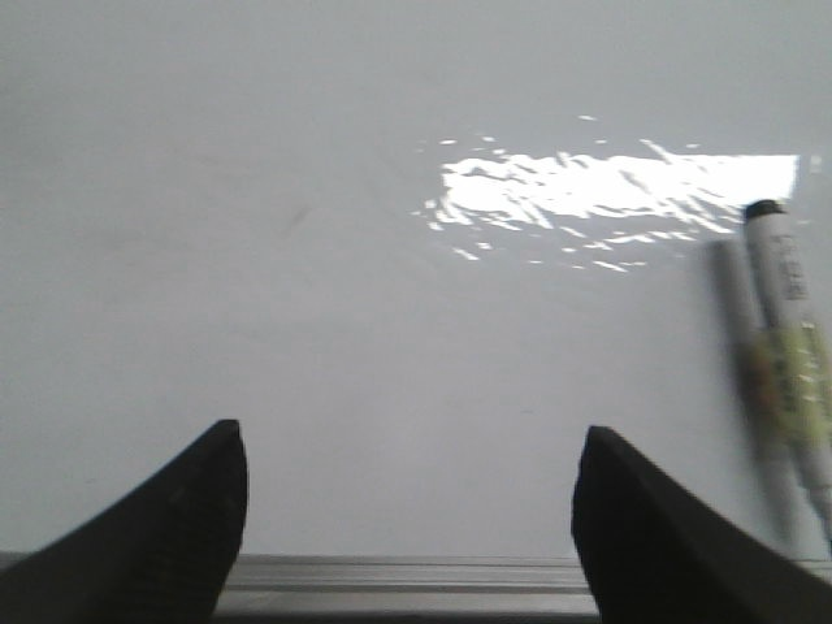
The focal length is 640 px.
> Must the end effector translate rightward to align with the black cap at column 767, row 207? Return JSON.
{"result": true}
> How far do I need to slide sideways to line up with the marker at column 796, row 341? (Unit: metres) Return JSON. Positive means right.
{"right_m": 0.138}
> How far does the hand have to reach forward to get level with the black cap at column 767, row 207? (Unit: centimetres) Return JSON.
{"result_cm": 14.7}
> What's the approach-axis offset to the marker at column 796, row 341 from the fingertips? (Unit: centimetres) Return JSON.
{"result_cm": 11.0}
